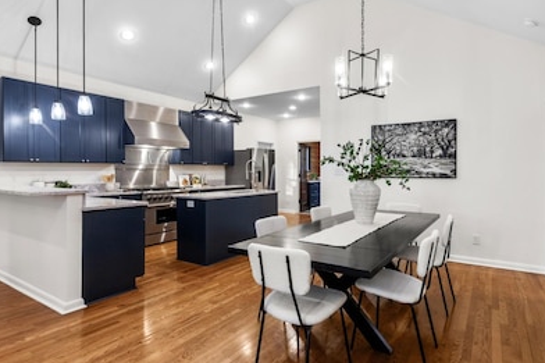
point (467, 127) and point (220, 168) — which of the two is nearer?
point (467, 127)

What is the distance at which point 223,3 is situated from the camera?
16.5 feet

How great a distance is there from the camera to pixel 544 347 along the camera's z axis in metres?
2.22

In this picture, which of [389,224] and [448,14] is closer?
[389,224]

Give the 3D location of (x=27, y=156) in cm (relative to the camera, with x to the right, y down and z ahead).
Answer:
(-304, -31, 455)

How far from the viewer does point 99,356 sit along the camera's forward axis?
2324mm

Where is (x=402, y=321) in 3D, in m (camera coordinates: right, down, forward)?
(1.05, 1.12, 2.69)

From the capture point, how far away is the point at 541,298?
9.92 ft

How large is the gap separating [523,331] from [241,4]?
516 centimetres

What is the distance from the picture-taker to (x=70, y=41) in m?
4.67

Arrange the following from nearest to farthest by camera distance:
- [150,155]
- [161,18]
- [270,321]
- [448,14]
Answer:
[270,321], [448,14], [161,18], [150,155]

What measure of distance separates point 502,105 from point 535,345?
2.76 metres

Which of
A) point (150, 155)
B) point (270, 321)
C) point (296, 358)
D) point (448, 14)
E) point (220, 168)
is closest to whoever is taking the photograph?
point (296, 358)

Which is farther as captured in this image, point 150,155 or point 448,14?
point 150,155

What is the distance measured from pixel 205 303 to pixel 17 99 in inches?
138

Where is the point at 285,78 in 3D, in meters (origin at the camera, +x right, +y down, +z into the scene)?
(0.25, -1.73, 5.81)

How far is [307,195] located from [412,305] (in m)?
7.39

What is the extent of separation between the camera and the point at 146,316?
293cm

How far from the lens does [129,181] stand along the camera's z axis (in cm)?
593

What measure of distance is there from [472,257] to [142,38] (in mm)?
5314

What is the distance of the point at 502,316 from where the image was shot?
2702 millimetres

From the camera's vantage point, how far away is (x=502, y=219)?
3.95 meters

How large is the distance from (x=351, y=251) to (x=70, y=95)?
4624 millimetres
